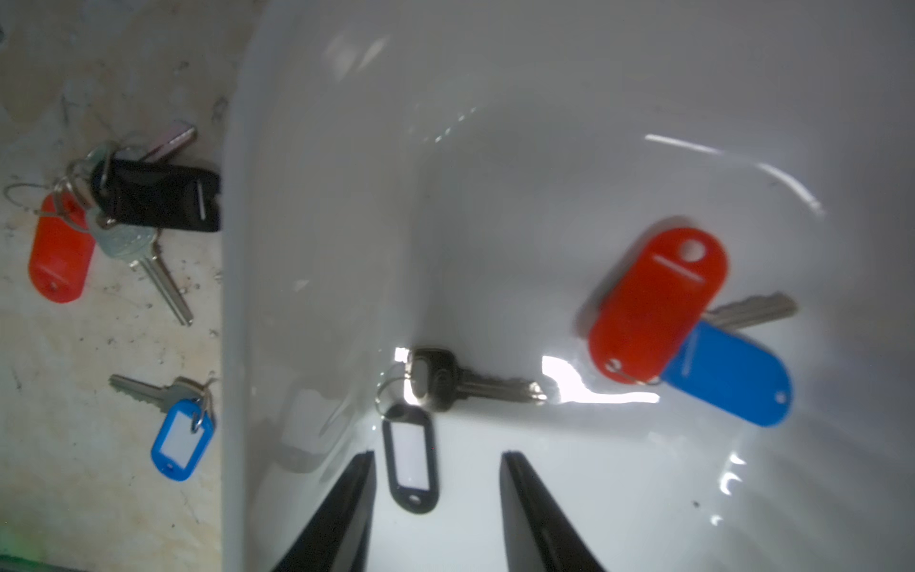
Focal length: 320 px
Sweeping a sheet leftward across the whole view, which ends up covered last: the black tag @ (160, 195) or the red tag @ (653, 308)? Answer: The black tag
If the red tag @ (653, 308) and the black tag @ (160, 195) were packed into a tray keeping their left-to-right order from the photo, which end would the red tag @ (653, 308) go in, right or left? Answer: Right
